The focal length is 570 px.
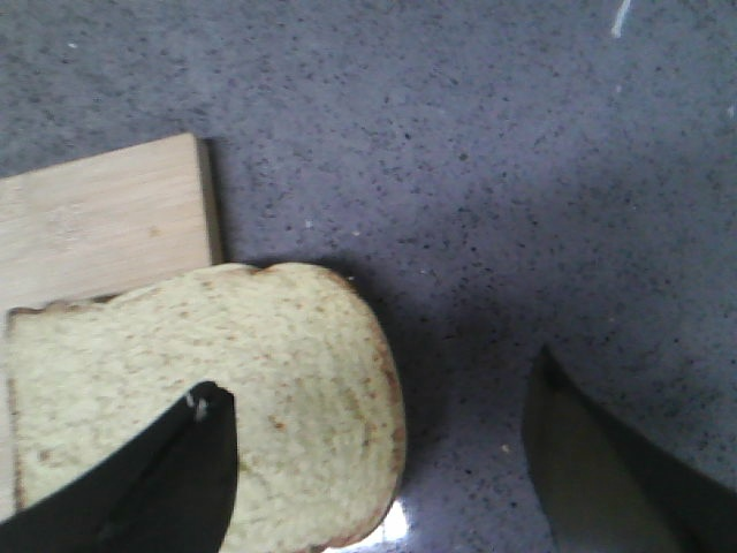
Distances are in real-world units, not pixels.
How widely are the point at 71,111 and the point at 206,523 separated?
24.6 centimetres

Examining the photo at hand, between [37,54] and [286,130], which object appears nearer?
[286,130]

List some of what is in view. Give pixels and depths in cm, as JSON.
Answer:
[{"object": "bread", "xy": [288, 369], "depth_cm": 21.1}]

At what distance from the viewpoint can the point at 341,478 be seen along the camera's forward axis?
20.1cm

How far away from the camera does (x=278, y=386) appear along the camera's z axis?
8.28 inches

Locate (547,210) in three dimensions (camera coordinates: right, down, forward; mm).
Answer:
(79, -23, 247)

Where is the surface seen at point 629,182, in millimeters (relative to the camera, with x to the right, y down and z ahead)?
(114, -35, 246)

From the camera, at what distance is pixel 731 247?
0.772 ft

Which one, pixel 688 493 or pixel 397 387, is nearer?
pixel 688 493

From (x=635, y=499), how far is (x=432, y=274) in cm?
17.6

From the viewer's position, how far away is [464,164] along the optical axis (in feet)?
0.839

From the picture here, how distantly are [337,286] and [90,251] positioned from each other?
11.4 centimetres

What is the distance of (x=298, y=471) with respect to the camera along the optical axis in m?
0.203

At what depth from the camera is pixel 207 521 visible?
0.327 ft

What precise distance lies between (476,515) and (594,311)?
0.310 ft

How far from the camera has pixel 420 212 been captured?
252 mm

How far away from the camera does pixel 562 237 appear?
0.243 metres

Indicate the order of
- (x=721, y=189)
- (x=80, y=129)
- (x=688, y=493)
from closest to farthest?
(x=688, y=493) → (x=721, y=189) → (x=80, y=129)
